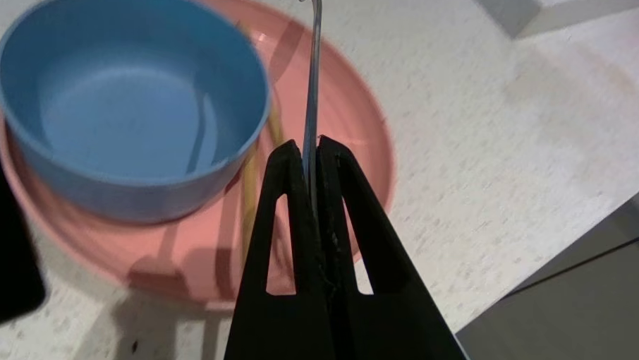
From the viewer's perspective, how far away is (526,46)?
42.4 cm

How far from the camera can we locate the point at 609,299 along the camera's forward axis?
517 millimetres

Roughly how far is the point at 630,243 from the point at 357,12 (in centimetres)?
36.0

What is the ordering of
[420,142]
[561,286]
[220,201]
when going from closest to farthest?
[220,201] → [420,142] → [561,286]

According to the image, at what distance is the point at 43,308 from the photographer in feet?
0.570

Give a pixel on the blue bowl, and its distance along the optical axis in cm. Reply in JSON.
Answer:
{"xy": [130, 103], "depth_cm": 22.6}

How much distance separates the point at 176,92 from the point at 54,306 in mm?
120

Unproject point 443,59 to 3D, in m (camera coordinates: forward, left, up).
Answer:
(0.369, -0.096, 0.095)

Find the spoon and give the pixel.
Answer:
[315, 38]

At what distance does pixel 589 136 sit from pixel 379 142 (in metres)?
0.223

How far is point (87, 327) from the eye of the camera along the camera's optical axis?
0.579ft

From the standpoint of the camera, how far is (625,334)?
1.689 feet

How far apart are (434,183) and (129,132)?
184mm

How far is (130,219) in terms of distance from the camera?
0.185m

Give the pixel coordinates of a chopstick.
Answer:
[250,195]

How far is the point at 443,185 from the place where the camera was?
0.297 metres

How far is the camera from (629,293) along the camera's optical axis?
49.8 centimetres

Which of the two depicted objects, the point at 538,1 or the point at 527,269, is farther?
the point at 538,1

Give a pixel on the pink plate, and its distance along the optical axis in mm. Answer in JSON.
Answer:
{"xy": [342, 124], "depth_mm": 268}

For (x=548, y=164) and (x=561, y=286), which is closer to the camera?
(x=548, y=164)

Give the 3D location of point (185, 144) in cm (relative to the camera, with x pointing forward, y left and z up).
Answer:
(22.8, 6.9, 1.8)
